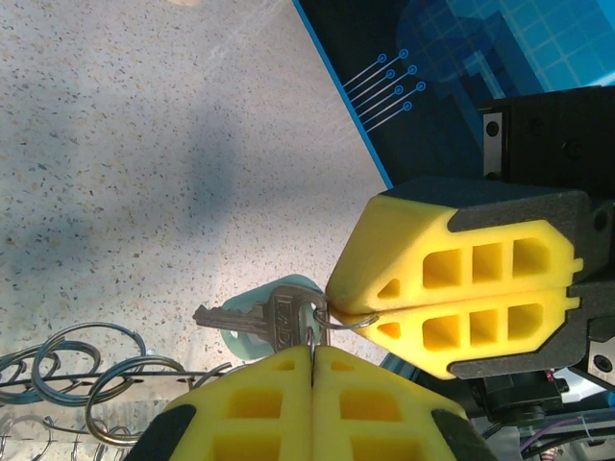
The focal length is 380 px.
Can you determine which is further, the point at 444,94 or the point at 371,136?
the point at 371,136

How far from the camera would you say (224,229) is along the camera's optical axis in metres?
0.32

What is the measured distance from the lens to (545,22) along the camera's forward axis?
60.6 cm

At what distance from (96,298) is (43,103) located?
0.13m

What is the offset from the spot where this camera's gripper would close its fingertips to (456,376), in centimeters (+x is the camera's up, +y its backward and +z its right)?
(-0.7, -1.2, 4.1)

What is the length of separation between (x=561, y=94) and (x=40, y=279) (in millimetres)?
242

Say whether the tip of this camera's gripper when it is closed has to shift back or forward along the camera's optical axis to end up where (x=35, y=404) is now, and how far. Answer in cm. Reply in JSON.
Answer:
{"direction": "forward", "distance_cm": 7.6}

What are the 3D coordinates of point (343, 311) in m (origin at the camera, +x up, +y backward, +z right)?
(-0.022, -0.101, 0.010)

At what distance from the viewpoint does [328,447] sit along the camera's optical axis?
0.178 ft

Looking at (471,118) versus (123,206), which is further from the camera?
(471,118)

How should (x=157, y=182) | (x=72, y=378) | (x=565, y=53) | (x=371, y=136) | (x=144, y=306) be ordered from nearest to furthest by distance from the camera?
1. (x=72, y=378)
2. (x=144, y=306)
3. (x=157, y=182)
4. (x=565, y=53)
5. (x=371, y=136)

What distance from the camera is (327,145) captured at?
568 mm

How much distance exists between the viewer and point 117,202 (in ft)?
0.82

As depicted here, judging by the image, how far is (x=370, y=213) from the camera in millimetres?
115

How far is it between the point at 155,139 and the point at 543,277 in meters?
0.29

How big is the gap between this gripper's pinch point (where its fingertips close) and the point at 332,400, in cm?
2.7

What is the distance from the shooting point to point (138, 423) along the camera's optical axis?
0.20m

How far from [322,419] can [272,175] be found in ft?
1.20

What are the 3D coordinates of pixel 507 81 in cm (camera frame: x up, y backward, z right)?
(25.8, -64.3, 34.8)

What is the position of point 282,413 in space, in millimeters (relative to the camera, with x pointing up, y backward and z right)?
(-31, -63, -4)

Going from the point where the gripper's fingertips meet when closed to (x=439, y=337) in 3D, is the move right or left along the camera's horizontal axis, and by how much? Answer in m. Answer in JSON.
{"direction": "right", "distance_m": 0.036}

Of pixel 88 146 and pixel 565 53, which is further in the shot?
pixel 565 53

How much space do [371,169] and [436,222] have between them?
60.2 cm

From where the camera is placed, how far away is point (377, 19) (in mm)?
735

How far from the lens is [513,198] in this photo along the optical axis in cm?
9.4

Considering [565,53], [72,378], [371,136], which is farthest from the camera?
[371,136]

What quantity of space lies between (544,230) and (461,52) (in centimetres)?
69.5
